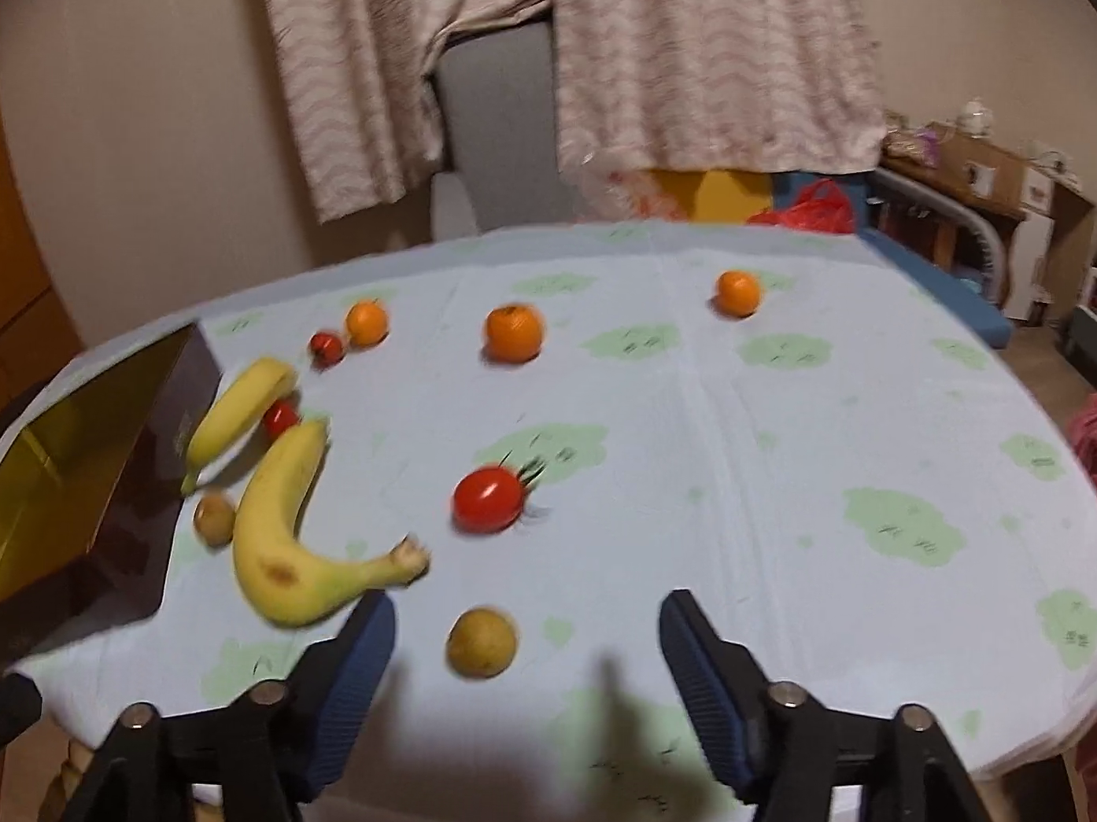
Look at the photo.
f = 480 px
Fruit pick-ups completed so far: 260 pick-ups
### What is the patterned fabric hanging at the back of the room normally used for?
It is a curtain, normally used to cover a window or block light.

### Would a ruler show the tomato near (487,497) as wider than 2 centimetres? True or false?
true

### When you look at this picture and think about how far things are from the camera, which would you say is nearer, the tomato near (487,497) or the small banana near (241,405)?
the tomato

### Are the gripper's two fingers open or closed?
The gripper's fingers are open, with a wide gap between them.

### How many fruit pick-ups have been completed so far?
260 pick-ups

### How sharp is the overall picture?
Slightly soft and blurry

